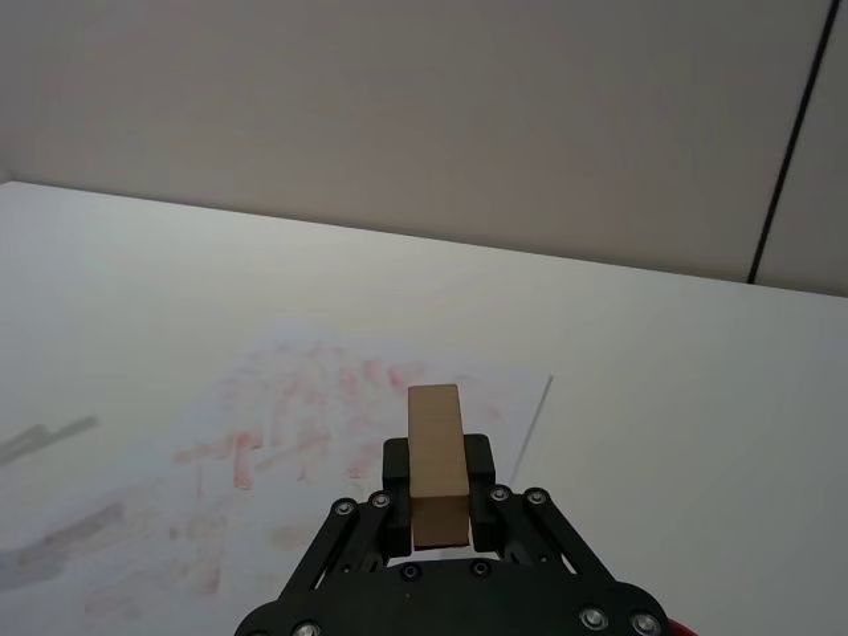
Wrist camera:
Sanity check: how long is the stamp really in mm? Roughly 53mm at its longest.
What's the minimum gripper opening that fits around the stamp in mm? Just about 18mm.
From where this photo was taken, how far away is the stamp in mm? About 166mm.
